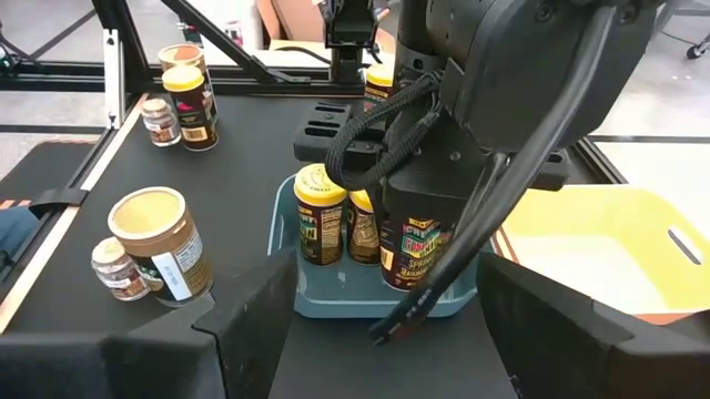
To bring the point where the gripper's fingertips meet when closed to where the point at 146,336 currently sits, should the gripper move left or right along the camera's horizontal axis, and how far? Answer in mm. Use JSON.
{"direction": "left", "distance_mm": 43}

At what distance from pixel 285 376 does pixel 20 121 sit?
2440 millimetres

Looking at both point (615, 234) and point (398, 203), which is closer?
point (398, 203)

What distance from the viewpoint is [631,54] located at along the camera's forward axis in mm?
123

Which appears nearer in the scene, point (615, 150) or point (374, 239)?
point (374, 239)

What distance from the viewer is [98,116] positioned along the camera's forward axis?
6.483 feet

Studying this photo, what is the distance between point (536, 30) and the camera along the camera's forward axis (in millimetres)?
113

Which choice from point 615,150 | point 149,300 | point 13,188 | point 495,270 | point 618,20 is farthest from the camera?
point 615,150

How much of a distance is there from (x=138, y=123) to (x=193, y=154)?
0.13 metres

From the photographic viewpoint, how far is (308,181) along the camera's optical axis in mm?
331

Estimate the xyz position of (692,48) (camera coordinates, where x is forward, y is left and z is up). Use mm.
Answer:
(2952, -2759, 1256)

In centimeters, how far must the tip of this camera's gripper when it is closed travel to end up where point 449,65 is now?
8.5

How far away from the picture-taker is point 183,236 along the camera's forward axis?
0.986 feet

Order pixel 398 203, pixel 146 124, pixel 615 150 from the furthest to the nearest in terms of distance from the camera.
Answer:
1. pixel 615 150
2. pixel 146 124
3. pixel 398 203

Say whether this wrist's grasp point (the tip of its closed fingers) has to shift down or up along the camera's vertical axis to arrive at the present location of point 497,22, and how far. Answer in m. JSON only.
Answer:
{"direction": "up", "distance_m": 0.074}

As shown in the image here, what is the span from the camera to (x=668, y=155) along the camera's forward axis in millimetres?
2046

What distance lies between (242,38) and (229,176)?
1.82m

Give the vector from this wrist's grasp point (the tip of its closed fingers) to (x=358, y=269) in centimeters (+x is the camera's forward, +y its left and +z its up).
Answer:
(28.5, 0.9, -5.7)

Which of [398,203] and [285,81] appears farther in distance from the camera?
[285,81]

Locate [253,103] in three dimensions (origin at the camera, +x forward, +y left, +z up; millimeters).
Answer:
(616, 177, 166)

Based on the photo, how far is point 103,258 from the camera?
31.7 centimetres

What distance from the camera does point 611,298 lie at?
38.0 centimetres

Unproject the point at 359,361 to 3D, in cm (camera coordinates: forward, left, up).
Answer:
(32.8, -0.3, -14.7)

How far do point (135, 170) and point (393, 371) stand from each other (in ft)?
1.38

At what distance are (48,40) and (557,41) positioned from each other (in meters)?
3.37

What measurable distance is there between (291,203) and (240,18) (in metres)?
1.92

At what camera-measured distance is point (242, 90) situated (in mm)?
633
